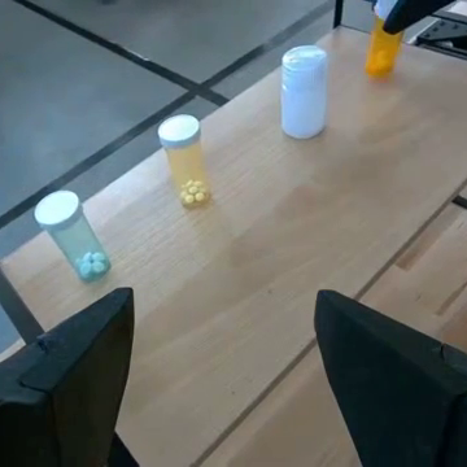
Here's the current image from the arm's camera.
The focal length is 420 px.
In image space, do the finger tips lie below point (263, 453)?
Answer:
No.
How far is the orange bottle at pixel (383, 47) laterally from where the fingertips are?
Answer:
Approximately 14.5 centimetres right.
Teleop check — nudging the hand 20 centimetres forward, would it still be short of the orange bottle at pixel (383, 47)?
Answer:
yes
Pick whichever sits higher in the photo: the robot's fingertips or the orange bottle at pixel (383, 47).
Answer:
In the photo, the orange bottle at pixel (383, 47) appears higher than the robot's fingertips.
